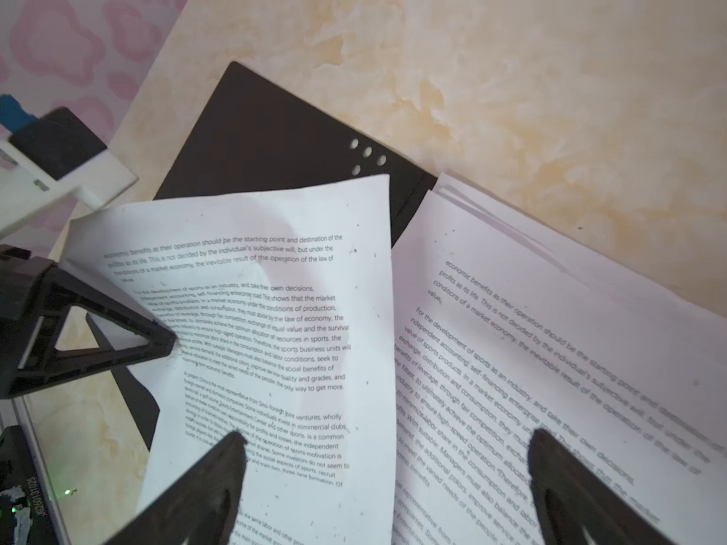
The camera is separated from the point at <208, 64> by 14in.
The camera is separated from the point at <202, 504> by 3in.
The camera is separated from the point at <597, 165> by 6in.
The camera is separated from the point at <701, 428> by 5in.
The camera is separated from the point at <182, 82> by 14in.
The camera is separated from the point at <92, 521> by 12in.
